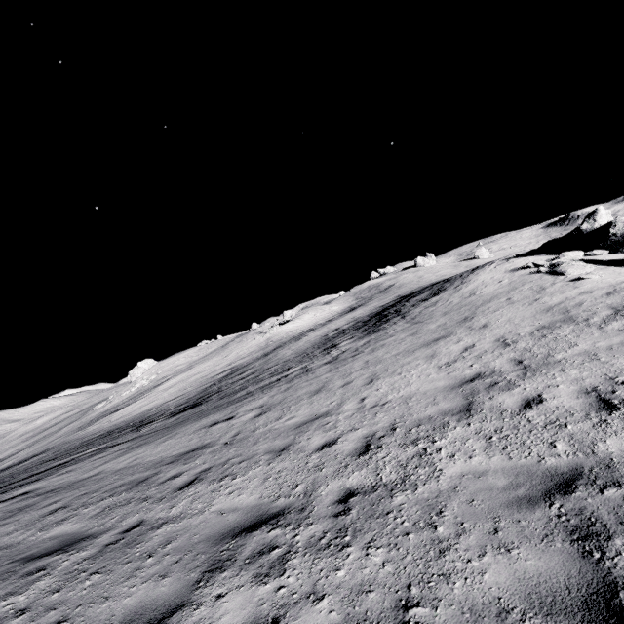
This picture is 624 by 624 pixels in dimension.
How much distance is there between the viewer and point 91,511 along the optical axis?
7.24m

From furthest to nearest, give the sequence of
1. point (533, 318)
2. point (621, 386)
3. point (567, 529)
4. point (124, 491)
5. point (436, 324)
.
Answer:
point (436, 324)
point (533, 318)
point (124, 491)
point (621, 386)
point (567, 529)

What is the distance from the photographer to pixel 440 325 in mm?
14008

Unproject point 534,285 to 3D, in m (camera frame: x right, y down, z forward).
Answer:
(10.18, -1.22, 14.25)

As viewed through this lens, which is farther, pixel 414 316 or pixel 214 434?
pixel 414 316

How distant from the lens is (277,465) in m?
6.59

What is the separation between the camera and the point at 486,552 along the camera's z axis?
10.3 feet

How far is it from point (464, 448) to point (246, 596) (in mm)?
3777

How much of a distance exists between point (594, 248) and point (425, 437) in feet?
61.3

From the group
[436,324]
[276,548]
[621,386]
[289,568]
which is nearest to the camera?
[289,568]

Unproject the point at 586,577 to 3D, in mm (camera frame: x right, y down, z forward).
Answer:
(2299, 2225, 2613)

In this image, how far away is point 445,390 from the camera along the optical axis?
7.72 metres

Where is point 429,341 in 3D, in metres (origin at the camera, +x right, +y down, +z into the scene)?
(4.53, 1.15, 12.04)

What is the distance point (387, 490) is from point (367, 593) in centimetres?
178

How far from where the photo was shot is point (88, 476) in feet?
35.4

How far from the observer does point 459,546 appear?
10.8 feet

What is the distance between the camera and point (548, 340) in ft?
27.9

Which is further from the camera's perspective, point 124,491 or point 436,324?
point 436,324

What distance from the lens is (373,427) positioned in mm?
6961

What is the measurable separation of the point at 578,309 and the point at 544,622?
1031 cm

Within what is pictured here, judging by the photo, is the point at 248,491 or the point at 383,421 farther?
the point at 383,421

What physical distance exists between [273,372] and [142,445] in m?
8.77

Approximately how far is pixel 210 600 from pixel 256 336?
42666 millimetres
